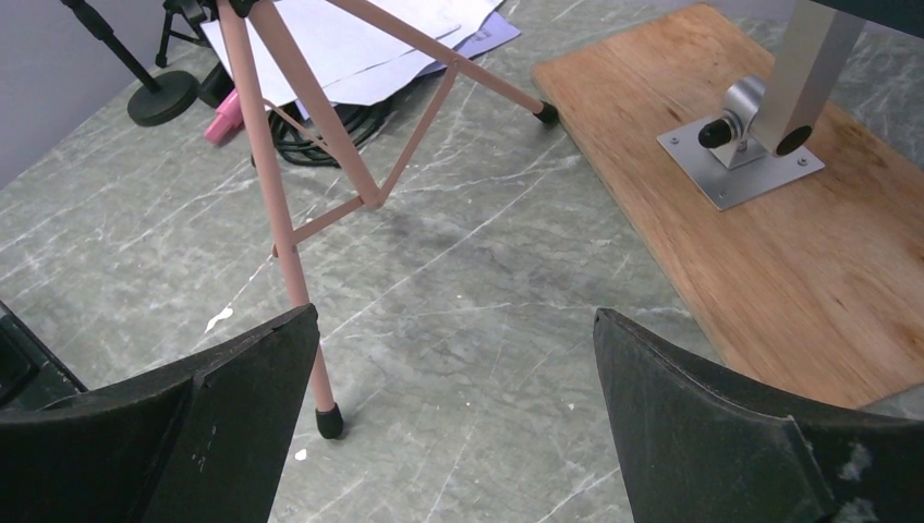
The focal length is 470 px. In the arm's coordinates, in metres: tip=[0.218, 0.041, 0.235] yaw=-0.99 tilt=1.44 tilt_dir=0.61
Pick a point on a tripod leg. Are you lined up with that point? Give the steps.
Tripod leg: pixel (280, 209)
Where the gripper would land, going straight down: (534, 454)
Error right in the image ≈ -0.141 m
Error up in the image ≈ 0.128 m
Image right, in the arm's axes = (cos(yaw), sin(yaw)) = (cos(-0.99), sin(-0.99)) = (0.549, -0.836)
Image up, in the arm's axes = (-sin(yaw), cos(yaw)) = (0.836, 0.549)
Move = error right × image right + error up × image up = -0.141 × (0.549, -0.836) + 0.128 × (0.836, 0.549) = (0.030, 0.188) m
Goal = tip + move = (0.218, 0.041) + (0.030, 0.188) = (0.248, 0.229) m
Length of the move = √(0.030² + 0.188²) = 0.190 m
Lined up (within 0.02 m)? 0.190 ≥ 0.02, so no
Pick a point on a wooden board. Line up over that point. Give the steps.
Wooden board: pixel (793, 269)
Where the gripper would land, going straight down: (534, 454)
Error right in the image ≈ 0.207 m
Error up in the image ≈ 0.124 m
Image right, in the arm's axes = (cos(yaw), sin(yaw)) = (cos(-0.99), sin(-0.99)) = (0.549, -0.836)
Image up, in the arm's axes = (-sin(yaw), cos(yaw)) = (0.836, 0.549)
Move = error right × image right + error up × image up = 0.207 × (0.549, -0.836) + 0.124 × (0.836, 0.549) = (0.217, -0.105) m
Goal = tip + move = (0.218, 0.041) + (0.217, -0.105) = (0.435, -0.064) m
Length of the move = √(0.217² + (-0.105)²) = 0.241 m
Lined up to begin with (within 0.02 m)? 0.241 ≥ 0.02, so no
